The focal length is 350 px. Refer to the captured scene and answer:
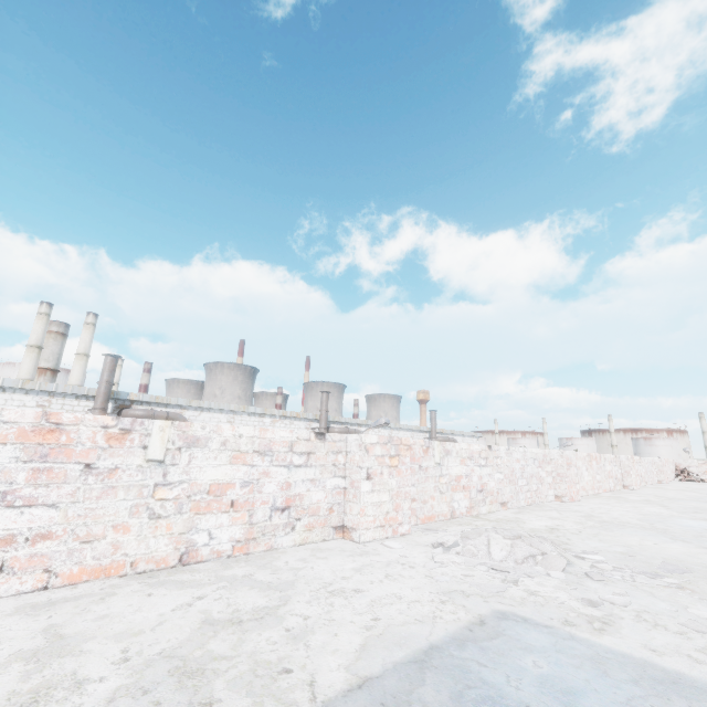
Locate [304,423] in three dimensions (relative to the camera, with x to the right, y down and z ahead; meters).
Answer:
(-3.59, 5.12, 25.78)

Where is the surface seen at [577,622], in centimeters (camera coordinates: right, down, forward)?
(95, 115, 151)

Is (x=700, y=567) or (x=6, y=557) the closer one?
(x=6, y=557)

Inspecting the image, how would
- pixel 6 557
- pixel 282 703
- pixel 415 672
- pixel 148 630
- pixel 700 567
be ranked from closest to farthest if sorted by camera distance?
pixel 282 703
pixel 415 672
pixel 148 630
pixel 6 557
pixel 700 567

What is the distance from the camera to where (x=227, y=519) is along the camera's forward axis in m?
2.21

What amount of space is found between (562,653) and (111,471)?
216cm

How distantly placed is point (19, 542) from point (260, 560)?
1171 millimetres

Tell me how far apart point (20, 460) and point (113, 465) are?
1.22 feet

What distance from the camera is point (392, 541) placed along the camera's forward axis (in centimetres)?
272

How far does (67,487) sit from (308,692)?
1.49 meters

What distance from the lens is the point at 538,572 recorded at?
210cm

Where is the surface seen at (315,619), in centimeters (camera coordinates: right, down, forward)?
(-16, 109, 145)

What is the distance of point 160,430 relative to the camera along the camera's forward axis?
205cm

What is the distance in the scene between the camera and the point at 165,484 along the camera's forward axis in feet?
6.62

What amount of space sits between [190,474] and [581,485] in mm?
7148

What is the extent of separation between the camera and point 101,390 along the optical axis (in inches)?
666

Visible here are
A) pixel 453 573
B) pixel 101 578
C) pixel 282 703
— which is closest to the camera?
pixel 282 703

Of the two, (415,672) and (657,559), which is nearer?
(415,672)

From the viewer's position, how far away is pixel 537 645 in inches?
51.5

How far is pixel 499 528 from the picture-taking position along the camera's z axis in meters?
2.54

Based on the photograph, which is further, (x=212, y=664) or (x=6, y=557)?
(x=6, y=557)

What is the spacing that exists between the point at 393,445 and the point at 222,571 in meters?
1.60

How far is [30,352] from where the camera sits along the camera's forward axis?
62.2 meters
